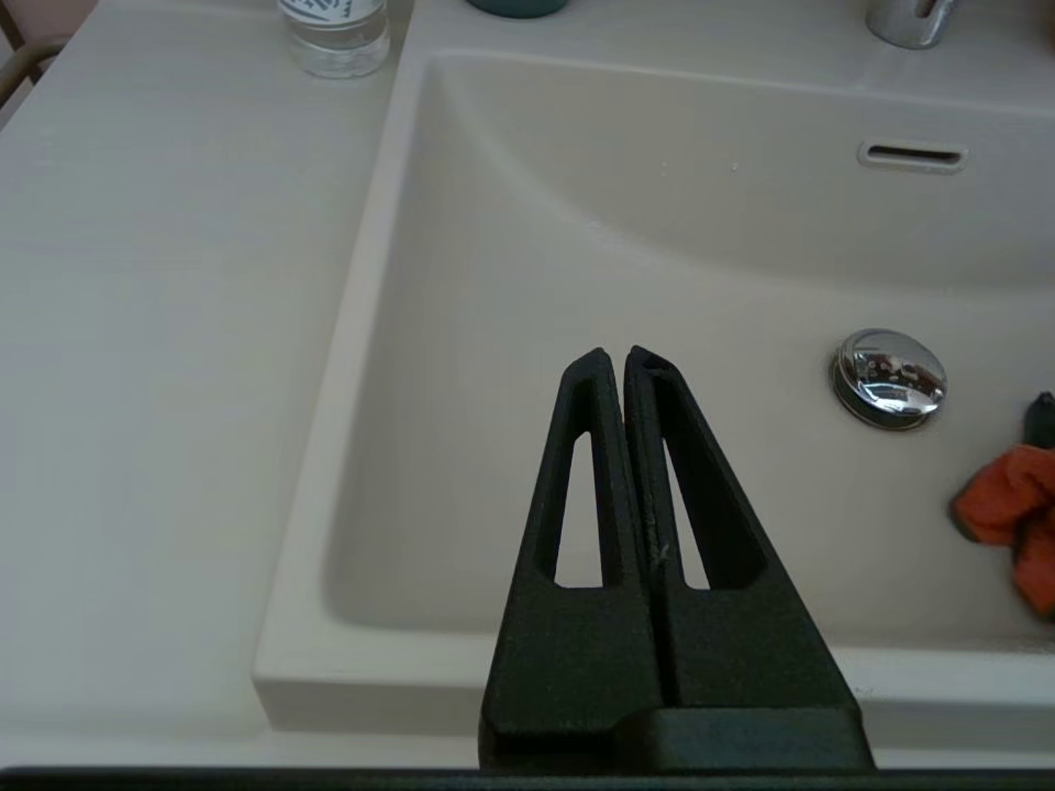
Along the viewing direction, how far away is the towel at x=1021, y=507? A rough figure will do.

It's roughly 15 inches from the lens.

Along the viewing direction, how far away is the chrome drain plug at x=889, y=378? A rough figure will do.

It's roughly 17 inches from the lens.

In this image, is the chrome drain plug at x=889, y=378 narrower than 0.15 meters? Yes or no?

Yes

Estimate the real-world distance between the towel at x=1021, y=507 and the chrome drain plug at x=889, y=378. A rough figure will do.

4 inches or so.

